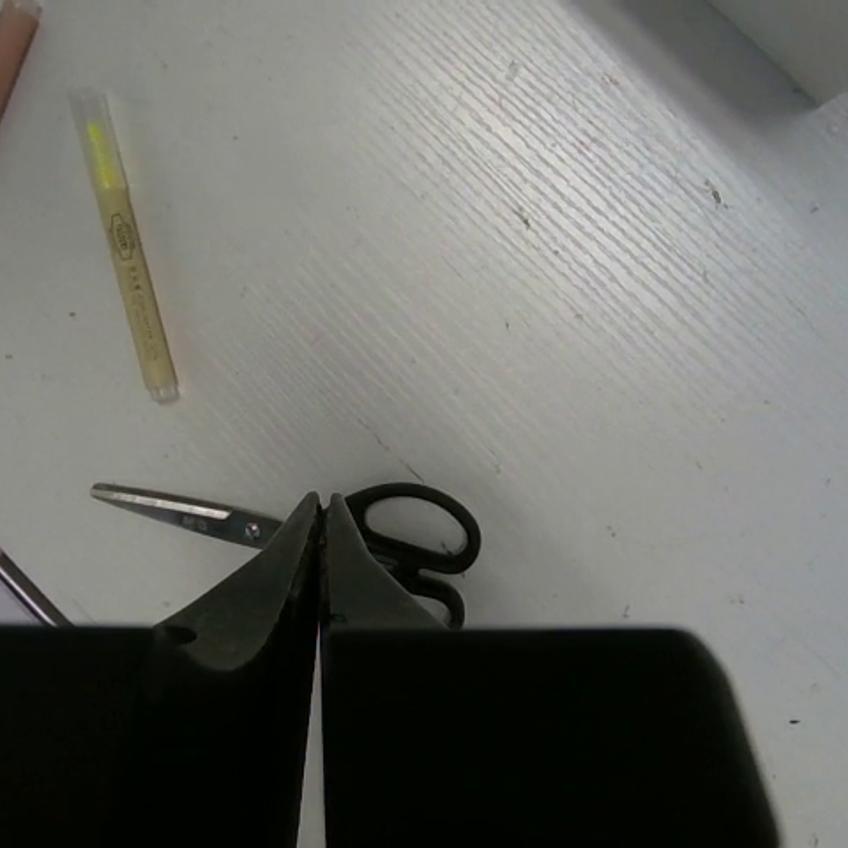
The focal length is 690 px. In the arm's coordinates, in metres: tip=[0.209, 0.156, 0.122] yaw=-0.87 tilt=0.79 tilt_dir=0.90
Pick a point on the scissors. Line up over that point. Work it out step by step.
Scissors: pixel (223, 522)
Going straight down, the gripper lands at: (393, 443)
Error right in the image: about -0.067 m
Error up in the image: about -0.033 m
Image right, in the arm's axes = (cos(yaw), sin(yaw)) = (cos(-0.87), sin(-0.87)) = (0.645, -0.764)
Image up, in the arm's axes = (-sin(yaw), cos(yaw)) = (0.764, 0.645)
Move = error right * image right + error up * image up = -0.067 * (0.645, -0.764) + (-0.033) * (0.764, 0.645) = (-0.068, 0.030) m
Goal = tip + move = (0.209, 0.156) + (-0.068, 0.030) = (0.141, 0.186) m
Length of the move = sqrt((-0.068)^2 + 0.030^2) = 0.074 m
Already lined up (within 0.02 m)? 0.074 >= 0.02, so no
